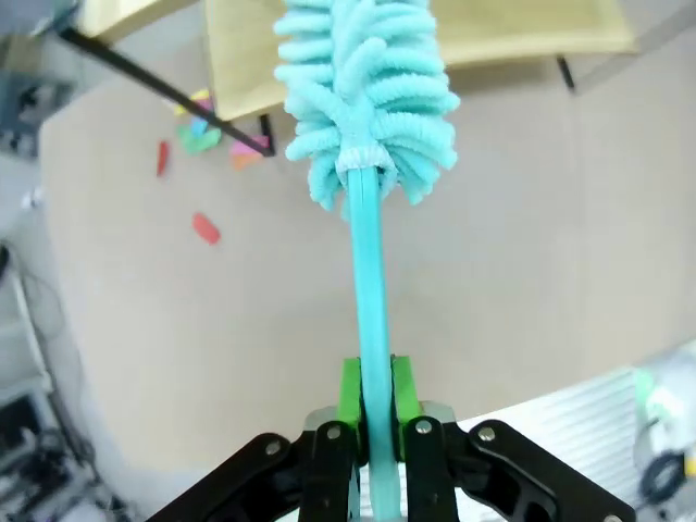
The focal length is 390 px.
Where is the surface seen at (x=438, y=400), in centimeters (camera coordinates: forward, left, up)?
(48.5, -11.2, -17.2)

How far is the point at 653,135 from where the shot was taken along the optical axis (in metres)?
0.422

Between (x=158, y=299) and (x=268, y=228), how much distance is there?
190 millimetres

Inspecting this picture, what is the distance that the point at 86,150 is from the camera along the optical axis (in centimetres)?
48.8

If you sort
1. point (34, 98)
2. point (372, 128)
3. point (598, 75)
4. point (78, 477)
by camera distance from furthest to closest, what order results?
point (78, 477), point (34, 98), point (598, 75), point (372, 128)

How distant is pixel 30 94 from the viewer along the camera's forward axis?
124.7cm

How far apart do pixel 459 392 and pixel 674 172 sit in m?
0.451

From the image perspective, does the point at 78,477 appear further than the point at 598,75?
Yes

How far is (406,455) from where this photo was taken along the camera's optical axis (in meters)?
0.095

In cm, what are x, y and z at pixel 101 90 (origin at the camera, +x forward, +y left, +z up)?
(47.7, 38.5, 27.3)

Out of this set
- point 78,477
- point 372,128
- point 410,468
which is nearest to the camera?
point 410,468

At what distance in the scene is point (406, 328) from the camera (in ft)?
1.570

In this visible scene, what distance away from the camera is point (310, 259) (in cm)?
47.8

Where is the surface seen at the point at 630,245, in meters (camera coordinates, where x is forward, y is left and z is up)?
(0.443, -0.377, 0.031)

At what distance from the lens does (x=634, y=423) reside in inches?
24.02

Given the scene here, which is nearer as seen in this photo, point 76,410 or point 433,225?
point 433,225

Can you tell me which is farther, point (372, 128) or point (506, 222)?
point (506, 222)

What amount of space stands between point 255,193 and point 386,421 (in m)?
0.404

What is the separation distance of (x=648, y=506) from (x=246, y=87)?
111.3 cm

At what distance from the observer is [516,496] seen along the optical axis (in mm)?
85

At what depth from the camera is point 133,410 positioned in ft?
1.725

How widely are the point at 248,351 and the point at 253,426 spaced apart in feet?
0.369

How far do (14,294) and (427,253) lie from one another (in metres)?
2.116
